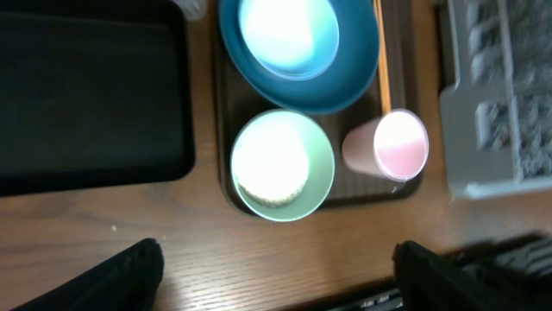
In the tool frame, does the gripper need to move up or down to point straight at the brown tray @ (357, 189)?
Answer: down
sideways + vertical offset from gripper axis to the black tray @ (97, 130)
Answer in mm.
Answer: left by 186 millimeters; down by 30 millimeters
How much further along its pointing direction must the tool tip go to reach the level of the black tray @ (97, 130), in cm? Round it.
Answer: about 20 centimeters
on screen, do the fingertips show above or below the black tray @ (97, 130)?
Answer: below
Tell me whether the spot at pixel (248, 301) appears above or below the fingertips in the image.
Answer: below
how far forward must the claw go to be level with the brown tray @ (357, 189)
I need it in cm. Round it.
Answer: about 26 centimeters
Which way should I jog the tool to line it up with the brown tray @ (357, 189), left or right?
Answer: right
